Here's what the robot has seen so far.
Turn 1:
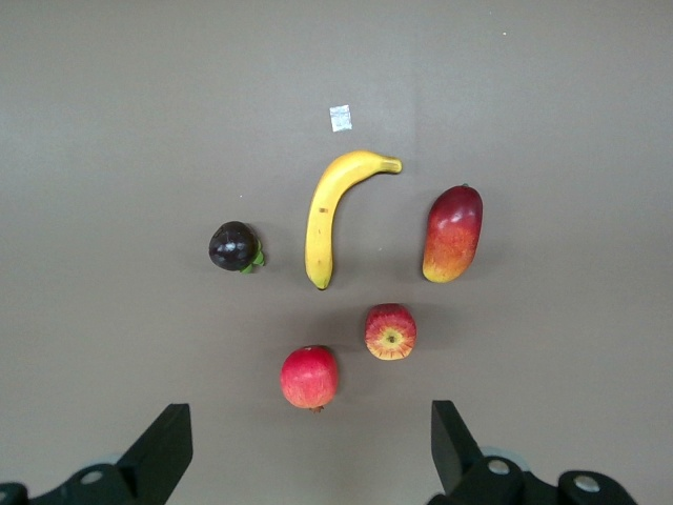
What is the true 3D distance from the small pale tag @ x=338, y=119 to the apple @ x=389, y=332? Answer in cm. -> 27.0
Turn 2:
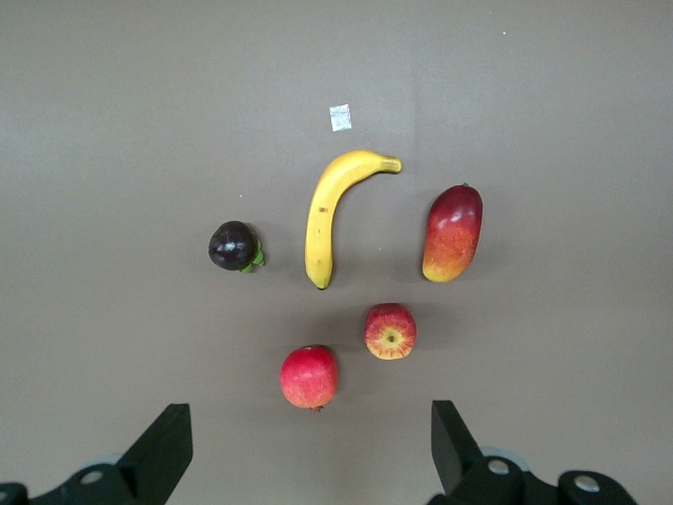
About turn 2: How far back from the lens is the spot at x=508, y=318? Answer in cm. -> 54.3
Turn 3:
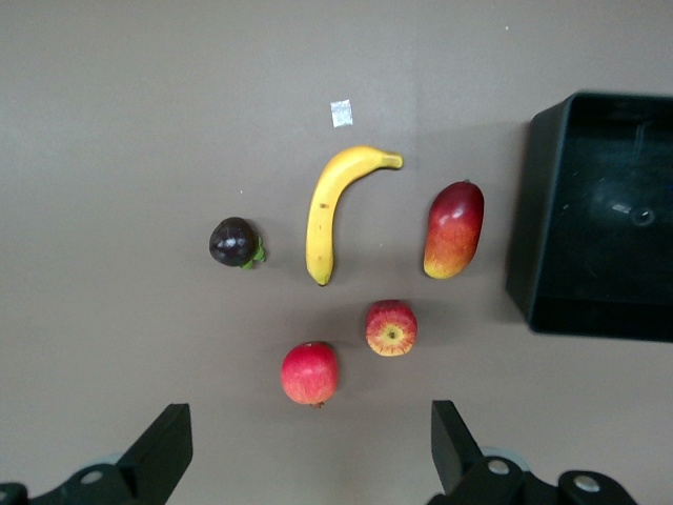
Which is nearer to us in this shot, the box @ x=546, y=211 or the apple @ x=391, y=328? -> box
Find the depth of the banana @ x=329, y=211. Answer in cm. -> 49.6
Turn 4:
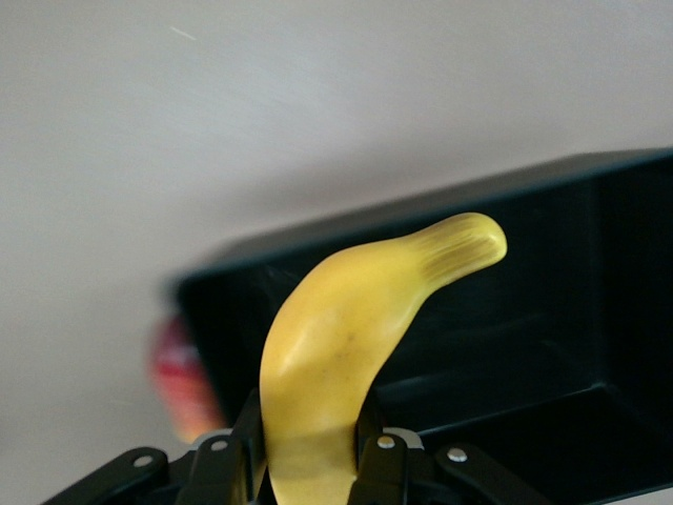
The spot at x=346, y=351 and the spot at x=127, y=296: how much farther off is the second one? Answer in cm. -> 18.4
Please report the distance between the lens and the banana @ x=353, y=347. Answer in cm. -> 13.8
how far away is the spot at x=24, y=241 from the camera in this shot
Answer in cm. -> 30.4
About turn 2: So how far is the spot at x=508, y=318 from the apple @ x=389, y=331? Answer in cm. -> 17.2
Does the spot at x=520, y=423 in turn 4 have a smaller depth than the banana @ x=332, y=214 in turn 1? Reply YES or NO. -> YES
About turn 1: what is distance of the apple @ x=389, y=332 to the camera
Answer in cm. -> 49.5
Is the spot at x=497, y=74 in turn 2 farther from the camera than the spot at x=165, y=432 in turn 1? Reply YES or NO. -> YES
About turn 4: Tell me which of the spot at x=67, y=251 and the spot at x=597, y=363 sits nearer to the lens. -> spot at x=67, y=251
